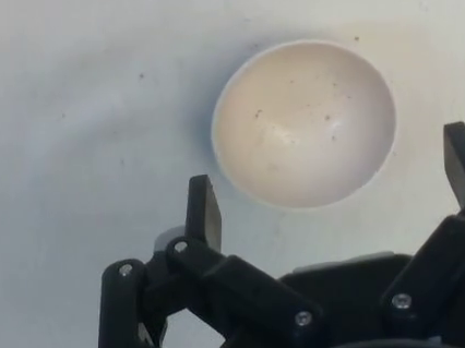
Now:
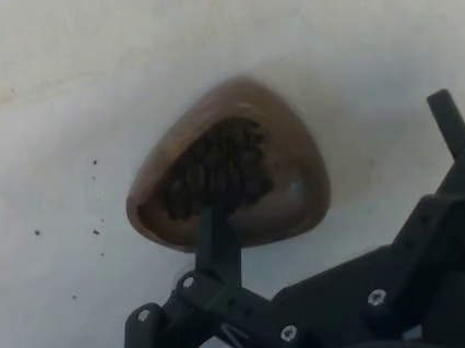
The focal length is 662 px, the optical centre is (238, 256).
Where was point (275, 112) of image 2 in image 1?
out of view
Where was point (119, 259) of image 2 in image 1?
out of view
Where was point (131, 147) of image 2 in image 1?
out of view
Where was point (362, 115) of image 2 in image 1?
out of view
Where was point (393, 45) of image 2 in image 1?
out of view
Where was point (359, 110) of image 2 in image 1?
out of view
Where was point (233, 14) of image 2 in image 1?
out of view
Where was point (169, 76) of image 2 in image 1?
out of view
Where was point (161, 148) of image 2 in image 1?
out of view
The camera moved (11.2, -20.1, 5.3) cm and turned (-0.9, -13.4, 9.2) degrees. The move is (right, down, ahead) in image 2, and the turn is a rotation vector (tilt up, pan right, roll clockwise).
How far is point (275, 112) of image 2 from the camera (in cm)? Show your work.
In image 1: out of view, so can't triangulate
Depth by eye ~ 26.8 cm
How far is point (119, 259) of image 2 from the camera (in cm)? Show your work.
In image 1: out of view, so can't triangulate
Depth by eye ~ 35.1 cm
